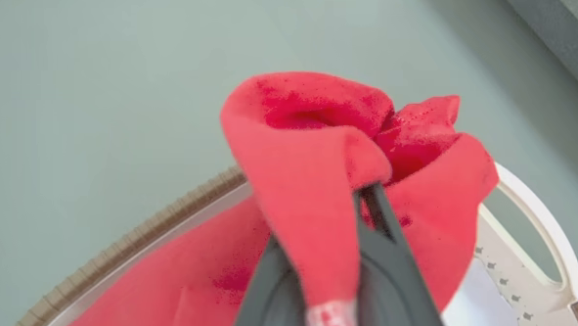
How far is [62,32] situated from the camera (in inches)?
18.98

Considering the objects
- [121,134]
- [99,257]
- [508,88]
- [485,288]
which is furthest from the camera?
[508,88]

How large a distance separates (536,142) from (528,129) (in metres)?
0.016

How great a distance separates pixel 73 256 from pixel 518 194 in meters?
0.342

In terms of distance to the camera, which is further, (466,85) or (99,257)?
(466,85)

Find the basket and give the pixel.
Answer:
(566, 266)

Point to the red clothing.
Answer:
(305, 149)

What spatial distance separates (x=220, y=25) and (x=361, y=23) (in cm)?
15.4

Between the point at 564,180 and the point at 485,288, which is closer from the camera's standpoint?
the point at 485,288

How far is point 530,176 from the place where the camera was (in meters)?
0.461

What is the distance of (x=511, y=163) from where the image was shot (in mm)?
465

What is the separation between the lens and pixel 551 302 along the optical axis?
10.96 inches

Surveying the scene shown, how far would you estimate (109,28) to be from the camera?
0.488 m

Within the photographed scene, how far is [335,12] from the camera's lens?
0.518 m

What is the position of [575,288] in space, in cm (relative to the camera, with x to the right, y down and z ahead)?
(16.1, 7.1, 25.9)

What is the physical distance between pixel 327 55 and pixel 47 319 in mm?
352

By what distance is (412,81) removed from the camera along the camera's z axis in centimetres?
49.1

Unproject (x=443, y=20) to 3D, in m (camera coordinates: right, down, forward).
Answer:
(0.178, -0.164, 0.525)

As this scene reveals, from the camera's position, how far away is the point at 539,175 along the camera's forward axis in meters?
0.463
